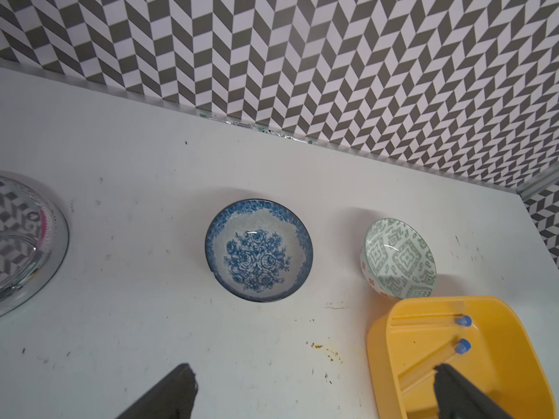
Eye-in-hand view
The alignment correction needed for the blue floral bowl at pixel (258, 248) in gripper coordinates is 2.1 inches to the left and 2.9 inches down.
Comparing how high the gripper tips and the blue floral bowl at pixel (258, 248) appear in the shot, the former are lower.
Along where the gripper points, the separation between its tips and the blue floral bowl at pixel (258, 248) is 8.3 inches.
